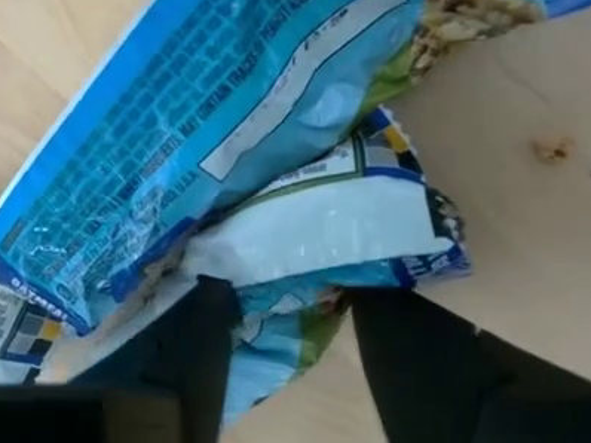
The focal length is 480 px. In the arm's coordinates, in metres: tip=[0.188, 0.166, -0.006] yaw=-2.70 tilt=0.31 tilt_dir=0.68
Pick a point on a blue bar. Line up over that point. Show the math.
Blue bar: at (260, 128)
Going straight down, the gripper lands at: (294, 286)
Error right in the image ~ -0.004 m
Error up in the image ~ 0.041 m
Image right, in the arm's axes = (cos(yaw), sin(yaw)) = (cos(-2.70), sin(-2.70)) = (-0.904, -0.427)
Image up, in the arm's axes = (-sin(yaw), cos(yaw)) = (0.427, -0.904)
Move = error right * image right + error up * image up = -0.004 * (-0.904, -0.427) + 0.041 * (0.427, -0.904) = (0.021, -0.035) m
New position = tip + move = (0.188, 0.166) + (0.021, -0.035) = (0.209, 0.131) m
Length of the move = sqrt(0.021**2 + (-0.035)**2) = 0.041 m
Lined up already (within 0.02 m)? 0.041 >= 0.02, so no
